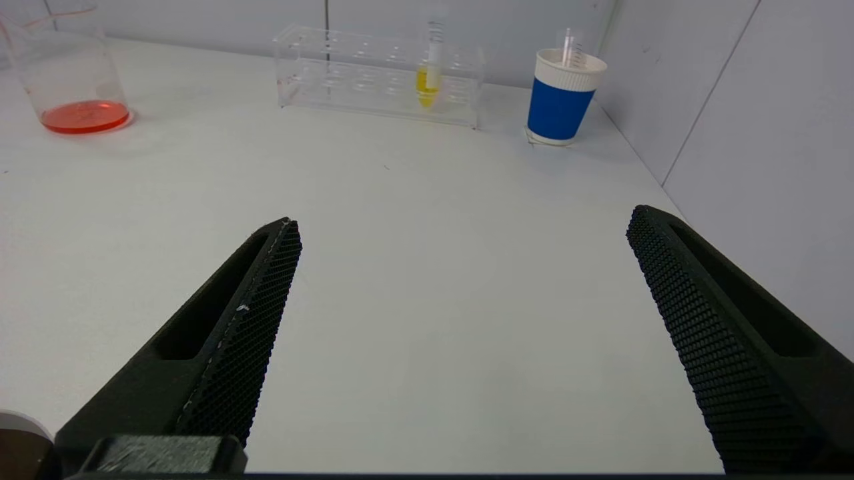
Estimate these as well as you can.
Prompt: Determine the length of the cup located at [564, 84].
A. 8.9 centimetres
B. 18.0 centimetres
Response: A. 8.9 centimetres

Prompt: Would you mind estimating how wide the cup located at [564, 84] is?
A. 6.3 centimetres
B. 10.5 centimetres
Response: A. 6.3 centimetres

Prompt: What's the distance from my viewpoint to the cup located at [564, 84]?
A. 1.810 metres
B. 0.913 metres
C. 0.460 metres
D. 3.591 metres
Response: C. 0.460 metres

